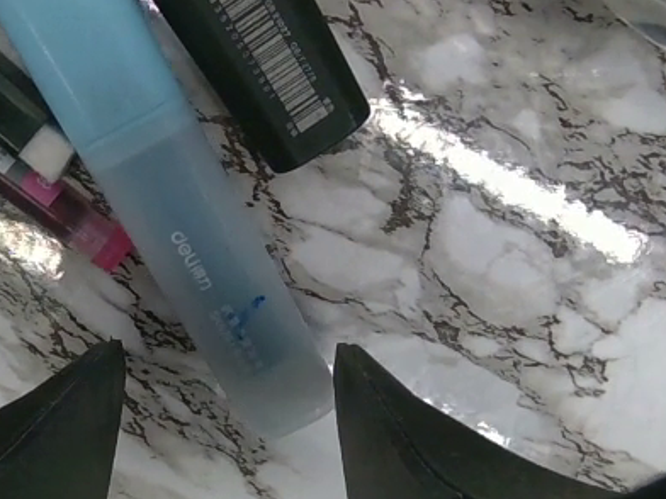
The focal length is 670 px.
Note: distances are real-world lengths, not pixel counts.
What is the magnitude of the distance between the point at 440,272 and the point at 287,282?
36mm

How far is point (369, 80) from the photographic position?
144 millimetres

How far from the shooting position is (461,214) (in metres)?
0.157

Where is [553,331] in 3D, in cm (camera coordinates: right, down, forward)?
(5.4, 2.1, 17.1)

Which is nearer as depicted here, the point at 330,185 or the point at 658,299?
the point at 330,185

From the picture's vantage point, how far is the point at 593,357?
17.6cm

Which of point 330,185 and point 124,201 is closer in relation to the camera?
point 124,201

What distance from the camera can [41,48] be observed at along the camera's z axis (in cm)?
11.2

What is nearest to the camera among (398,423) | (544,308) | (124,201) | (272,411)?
(398,423)

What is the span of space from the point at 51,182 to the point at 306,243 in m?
0.057

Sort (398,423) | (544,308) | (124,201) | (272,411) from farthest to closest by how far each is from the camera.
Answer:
(544,308) > (272,411) > (124,201) > (398,423)

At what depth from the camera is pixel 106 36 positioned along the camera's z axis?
115 millimetres

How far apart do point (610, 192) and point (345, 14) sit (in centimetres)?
7.5

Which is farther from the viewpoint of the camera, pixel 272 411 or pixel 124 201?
pixel 272 411

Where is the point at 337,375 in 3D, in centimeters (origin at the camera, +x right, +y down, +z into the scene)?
(0.1, 2.6, 13.9)

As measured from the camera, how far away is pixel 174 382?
0.155m

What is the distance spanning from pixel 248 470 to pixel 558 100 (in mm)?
114

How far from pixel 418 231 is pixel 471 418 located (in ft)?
0.174

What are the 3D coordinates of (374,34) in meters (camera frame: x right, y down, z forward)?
(0.008, -0.045, 0.142)

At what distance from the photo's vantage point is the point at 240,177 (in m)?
0.145

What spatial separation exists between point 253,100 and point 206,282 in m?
0.037

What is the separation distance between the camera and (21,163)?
0.409 feet

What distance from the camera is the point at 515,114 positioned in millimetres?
153
